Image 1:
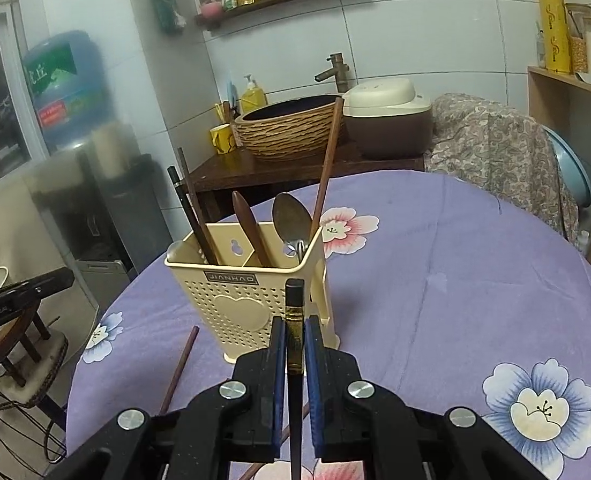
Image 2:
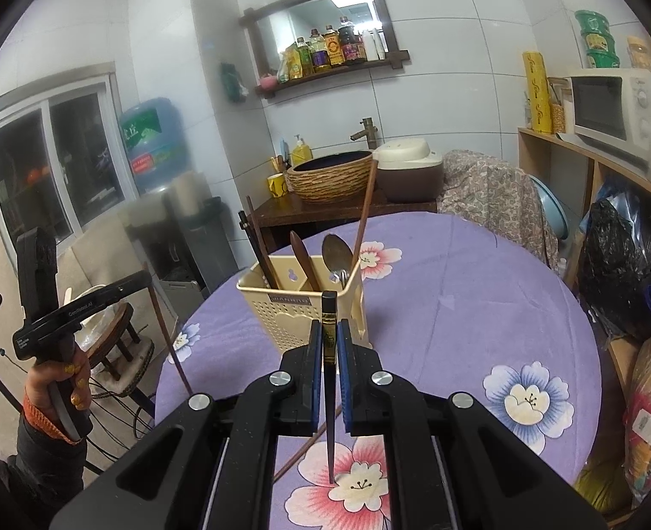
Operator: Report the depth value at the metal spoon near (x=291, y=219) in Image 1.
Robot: 0.29 meters
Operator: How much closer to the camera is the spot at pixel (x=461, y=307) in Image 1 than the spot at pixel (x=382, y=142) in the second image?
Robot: 0.79 meters
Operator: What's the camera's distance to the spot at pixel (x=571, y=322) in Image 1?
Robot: 0.28 meters
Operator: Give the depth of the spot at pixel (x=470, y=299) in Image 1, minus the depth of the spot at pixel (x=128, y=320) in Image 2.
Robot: -0.25 meters
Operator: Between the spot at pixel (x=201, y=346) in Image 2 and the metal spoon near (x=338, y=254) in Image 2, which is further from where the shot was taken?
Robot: the spot at pixel (x=201, y=346) in Image 2
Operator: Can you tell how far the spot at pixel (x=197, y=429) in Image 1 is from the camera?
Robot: 0.06 meters
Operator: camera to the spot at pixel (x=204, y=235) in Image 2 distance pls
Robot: 1.02 meters
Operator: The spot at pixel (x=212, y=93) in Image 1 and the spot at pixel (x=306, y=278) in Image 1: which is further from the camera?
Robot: the spot at pixel (x=212, y=93) in Image 1
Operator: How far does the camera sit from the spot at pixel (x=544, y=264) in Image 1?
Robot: 0.36 meters
